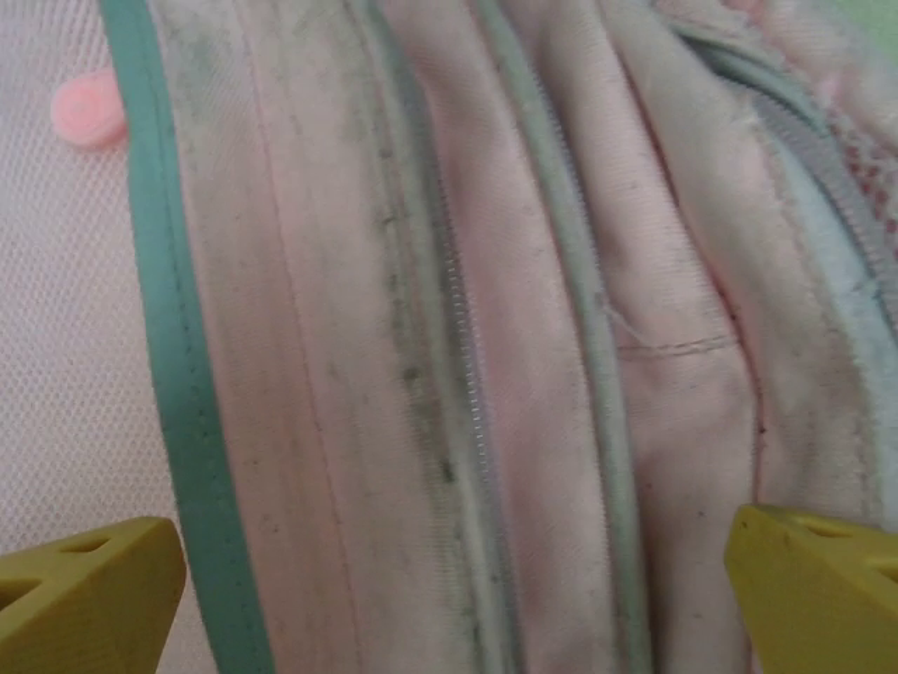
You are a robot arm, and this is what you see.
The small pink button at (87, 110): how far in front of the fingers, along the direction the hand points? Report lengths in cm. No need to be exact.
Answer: 5cm
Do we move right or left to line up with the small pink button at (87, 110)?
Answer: left
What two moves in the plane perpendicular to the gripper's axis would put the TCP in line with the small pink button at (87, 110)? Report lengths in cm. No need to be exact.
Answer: left by 8cm, up by 6cm
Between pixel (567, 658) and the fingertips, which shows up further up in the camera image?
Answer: the fingertips
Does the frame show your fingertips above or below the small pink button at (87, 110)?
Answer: below
